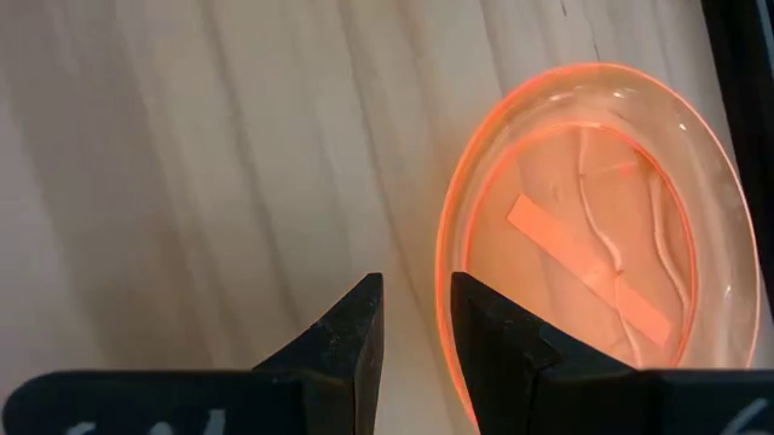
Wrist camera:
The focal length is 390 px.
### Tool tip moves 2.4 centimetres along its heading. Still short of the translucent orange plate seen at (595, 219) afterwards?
Yep.

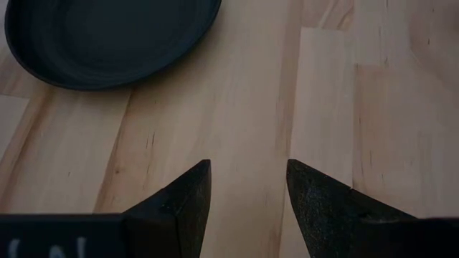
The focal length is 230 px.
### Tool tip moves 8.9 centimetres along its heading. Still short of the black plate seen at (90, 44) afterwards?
Yep.

